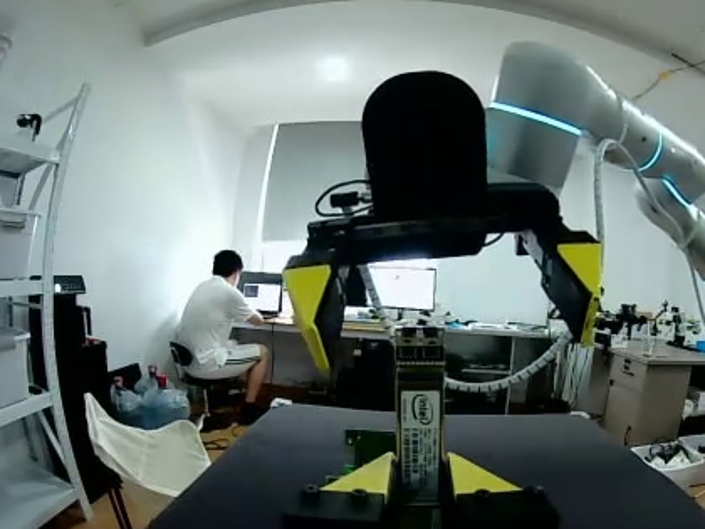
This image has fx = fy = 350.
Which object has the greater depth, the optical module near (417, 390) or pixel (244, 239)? Pixel (244, 239).
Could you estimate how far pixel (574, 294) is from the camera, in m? 0.109 meters.
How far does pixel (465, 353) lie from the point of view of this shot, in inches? 104.6 inches.
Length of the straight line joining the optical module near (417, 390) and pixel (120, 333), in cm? 253.1 centimeters.
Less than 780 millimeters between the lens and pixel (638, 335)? No.
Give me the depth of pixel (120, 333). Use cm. 200.4 centimeters.
